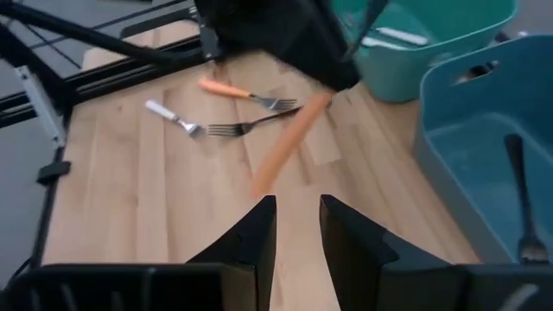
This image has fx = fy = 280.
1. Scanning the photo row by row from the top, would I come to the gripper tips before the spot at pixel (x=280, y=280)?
Yes.
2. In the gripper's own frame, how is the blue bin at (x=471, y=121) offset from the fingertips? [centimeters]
27.2 centimeters right, 3.7 centimeters down, 29.6 centimeters forward.
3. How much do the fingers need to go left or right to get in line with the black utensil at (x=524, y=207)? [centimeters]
28.6 centimeters right.
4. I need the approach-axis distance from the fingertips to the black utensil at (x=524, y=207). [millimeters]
192 millimeters.
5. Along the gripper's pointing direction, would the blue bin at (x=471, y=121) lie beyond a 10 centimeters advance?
Yes.
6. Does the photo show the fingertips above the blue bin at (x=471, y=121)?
No.
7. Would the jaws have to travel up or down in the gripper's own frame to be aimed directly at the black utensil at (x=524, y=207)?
Down.
